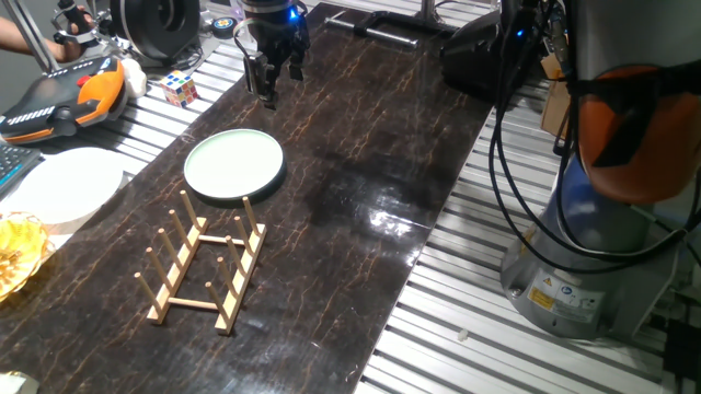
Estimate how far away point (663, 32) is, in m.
0.432
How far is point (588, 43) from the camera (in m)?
0.479
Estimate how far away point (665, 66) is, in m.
0.441
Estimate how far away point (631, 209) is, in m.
0.504
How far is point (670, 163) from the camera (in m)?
0.465
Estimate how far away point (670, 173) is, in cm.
46.9
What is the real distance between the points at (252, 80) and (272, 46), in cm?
5.8
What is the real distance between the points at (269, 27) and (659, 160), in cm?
50.5
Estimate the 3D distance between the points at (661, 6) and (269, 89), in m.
0.511
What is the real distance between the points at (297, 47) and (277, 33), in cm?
7.9
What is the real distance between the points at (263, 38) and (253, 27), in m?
0.020
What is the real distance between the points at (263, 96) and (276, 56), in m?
0.067
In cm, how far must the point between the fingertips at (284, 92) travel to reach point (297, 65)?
5.1
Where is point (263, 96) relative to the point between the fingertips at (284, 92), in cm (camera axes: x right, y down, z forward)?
-2.6, 1.7, -5.0
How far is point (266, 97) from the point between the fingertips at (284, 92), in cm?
6.1
